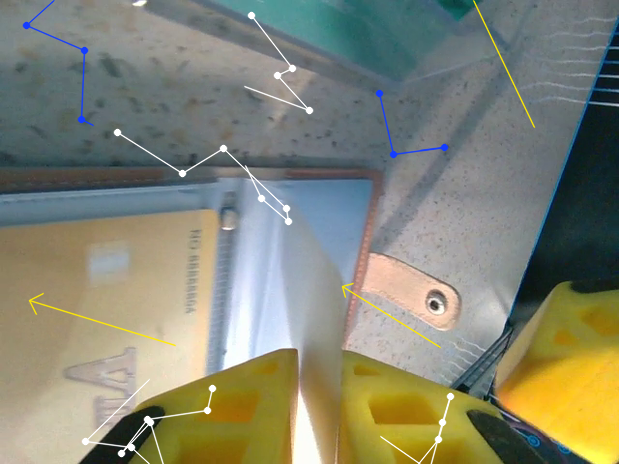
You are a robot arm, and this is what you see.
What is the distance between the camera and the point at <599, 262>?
The z-distance from the camera to the point at <599, 262> is 0.533 metres.
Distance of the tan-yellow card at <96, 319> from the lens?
The depth of the tan-yellow card at <96, 319> is 0.086 metres.
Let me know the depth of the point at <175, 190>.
From where the picture was taken, the point at <175, 190> is about 0.090 metres away.
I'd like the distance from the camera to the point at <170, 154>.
In this image, the depth of the point at <170, 154> is roughly 0.098 metres.
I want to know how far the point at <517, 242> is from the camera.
The estimated depth of the point at <517, 242> from the camera is 0.448 metres.
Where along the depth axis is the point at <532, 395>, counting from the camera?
The estimated depth of the point at <532, 395> from the camera is 0.089 metres.
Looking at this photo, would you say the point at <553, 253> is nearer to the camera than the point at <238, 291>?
Nope
